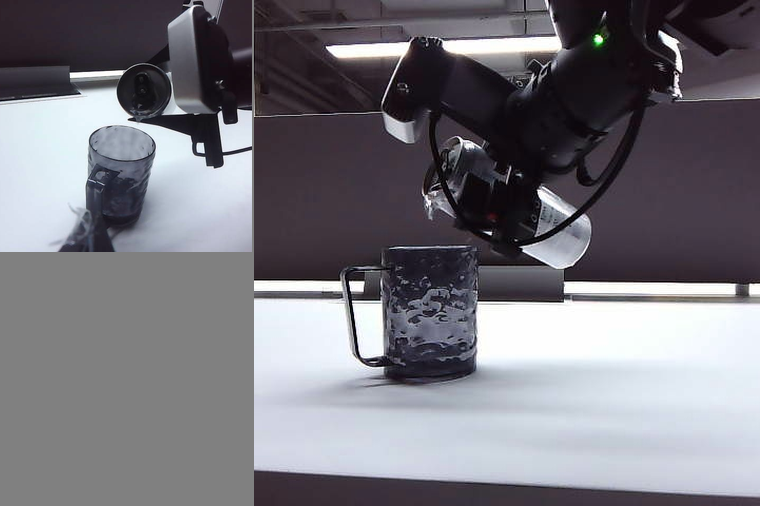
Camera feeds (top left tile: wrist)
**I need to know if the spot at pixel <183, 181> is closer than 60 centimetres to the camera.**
Yes.

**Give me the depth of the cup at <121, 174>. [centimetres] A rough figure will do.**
24 centimetres.

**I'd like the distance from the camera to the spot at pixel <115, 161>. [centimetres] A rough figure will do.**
24 centimetres.

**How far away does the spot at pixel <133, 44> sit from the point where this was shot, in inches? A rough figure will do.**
31 inches.

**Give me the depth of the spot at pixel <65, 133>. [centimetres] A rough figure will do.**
45 centimetres.

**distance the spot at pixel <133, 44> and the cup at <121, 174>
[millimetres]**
635 millimetres.

